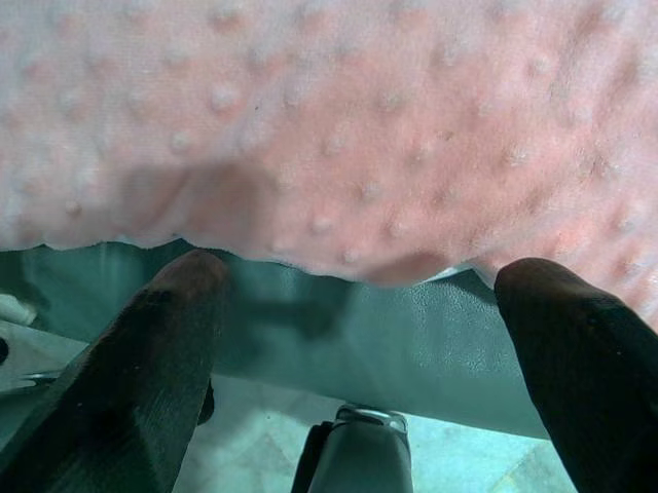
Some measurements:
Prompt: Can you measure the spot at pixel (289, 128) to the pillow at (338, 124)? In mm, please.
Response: My estimate is 14 mm.

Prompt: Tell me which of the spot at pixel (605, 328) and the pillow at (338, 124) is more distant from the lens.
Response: It's the pillow at (338, 124).

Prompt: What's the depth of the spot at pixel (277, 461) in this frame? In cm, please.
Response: Depth: 69.6 cm.

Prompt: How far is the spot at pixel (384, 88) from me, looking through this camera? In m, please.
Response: It's roughly 0.109 m from the lens.

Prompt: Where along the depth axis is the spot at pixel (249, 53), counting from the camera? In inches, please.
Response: 4.5 in or so.

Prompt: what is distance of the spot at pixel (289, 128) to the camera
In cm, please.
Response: It's 11.8 cm away.

